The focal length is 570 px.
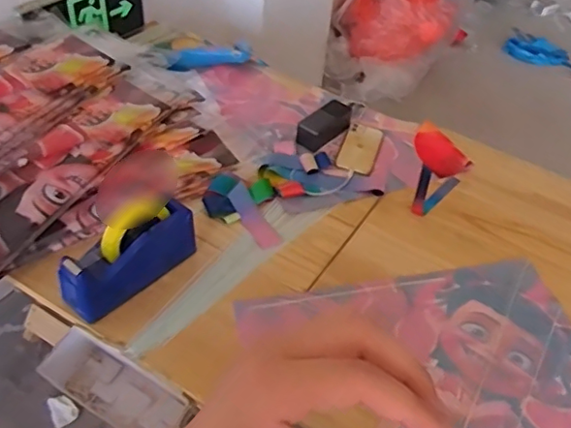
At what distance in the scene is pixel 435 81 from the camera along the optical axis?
227.3 centimetres

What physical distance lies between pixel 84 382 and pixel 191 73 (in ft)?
2.190

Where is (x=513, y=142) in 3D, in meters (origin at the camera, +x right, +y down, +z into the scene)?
(0.870, -0.272, 2.147)

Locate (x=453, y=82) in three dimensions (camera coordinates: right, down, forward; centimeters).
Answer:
(67.8, -53.1, 228.2)

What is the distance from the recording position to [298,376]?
242 mm

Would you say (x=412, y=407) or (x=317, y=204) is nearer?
(x=412, y=407)

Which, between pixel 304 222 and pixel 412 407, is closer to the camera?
pixel 412 407

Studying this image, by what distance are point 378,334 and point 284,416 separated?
0.179ft

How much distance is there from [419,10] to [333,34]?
326mm

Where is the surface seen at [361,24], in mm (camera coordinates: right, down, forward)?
(291, -729, 2187)

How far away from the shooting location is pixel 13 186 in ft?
2.905

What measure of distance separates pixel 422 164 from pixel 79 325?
70.8cm

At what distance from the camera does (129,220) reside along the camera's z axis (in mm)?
801

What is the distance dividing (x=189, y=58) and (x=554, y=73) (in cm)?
178.6

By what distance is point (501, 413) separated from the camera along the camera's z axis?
770mm

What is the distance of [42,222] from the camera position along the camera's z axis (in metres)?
0.881

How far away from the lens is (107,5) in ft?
4.283

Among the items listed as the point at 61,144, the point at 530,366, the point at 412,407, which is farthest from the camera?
the point at 61,144

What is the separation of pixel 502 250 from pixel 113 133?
0.707 m

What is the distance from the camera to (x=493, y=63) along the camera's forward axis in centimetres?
242.2

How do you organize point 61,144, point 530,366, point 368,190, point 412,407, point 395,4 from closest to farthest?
1. point 412,407
2. point 530,366
3. point 61,144
4. point 368,190
5. point 395,4

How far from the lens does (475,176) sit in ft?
3.648

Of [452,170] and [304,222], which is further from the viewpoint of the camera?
[452,170]
